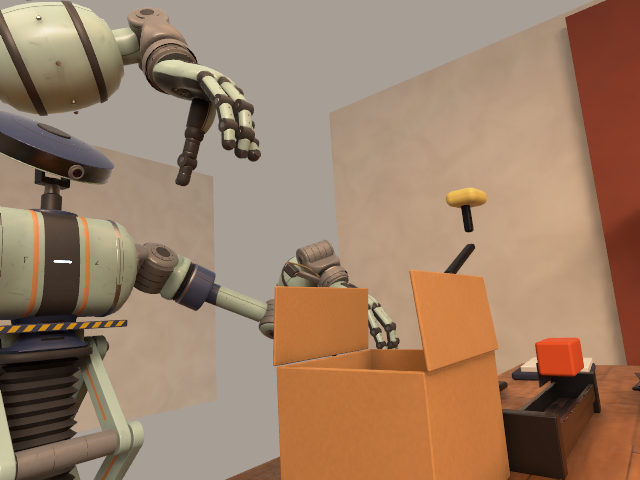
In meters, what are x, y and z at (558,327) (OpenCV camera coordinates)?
(1.546, 0.567, 2.750)

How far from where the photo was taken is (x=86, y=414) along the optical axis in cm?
410.7

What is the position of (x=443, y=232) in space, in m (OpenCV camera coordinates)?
(0.961, -0.058, 3.302)

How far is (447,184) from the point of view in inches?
130.71

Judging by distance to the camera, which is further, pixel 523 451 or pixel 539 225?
pixel 539 225

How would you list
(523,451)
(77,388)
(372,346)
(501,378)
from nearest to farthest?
(523,451) < (77,388) < (501,378) < (372,346)

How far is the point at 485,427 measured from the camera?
0.508 meters

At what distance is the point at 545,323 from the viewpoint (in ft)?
9.182

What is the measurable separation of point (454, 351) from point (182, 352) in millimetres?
5031

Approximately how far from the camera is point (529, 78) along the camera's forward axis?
3.015m

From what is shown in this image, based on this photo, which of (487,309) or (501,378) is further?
(501,378)

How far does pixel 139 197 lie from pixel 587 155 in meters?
4.373

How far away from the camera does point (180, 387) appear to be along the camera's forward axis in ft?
16.147

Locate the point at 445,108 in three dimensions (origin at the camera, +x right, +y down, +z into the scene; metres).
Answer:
(1.004, -1.052, 3.394)

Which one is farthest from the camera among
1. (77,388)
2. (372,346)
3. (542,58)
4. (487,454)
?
(372,346)

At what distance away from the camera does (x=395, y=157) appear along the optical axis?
3638mm

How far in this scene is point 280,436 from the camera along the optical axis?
1.684 feet

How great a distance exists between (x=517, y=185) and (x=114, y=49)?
117.32 inches

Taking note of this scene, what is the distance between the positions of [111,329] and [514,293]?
3.855 metres

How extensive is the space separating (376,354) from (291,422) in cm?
22.1

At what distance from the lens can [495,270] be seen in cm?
303.0

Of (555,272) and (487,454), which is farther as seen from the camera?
(555,272)

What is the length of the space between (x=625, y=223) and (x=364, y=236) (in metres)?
1.888
